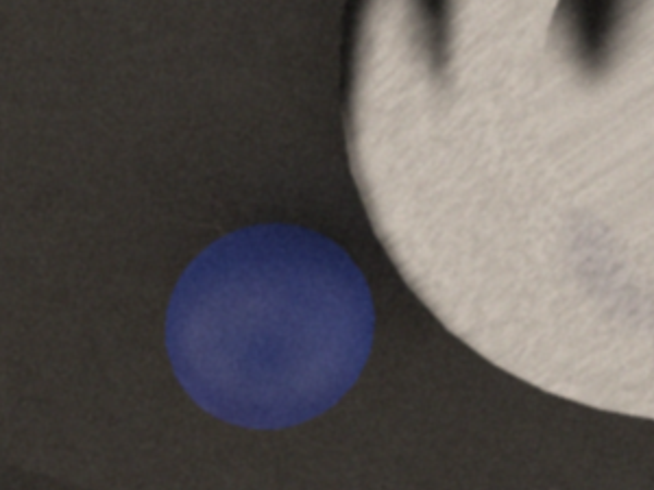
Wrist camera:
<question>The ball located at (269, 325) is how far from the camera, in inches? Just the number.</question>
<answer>5.5</answer>
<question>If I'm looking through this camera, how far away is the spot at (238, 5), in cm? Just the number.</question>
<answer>14.0</answer>
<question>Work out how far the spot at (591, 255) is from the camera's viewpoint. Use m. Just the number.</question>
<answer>0.155</answer>
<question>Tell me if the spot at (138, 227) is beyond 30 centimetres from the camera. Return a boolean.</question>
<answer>False</answer>
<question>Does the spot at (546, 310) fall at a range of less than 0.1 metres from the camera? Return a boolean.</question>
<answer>False</answer>
